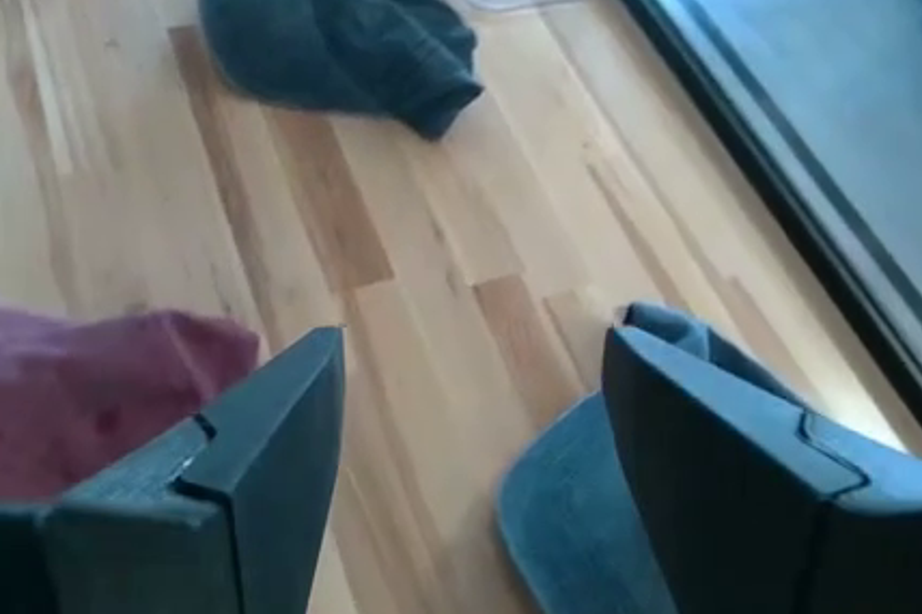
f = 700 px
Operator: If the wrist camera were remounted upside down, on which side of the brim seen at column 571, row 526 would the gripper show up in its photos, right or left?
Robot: Right
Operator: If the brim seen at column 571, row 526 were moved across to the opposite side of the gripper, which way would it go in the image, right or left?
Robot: Left
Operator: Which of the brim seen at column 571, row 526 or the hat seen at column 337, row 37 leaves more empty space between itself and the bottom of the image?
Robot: The hat
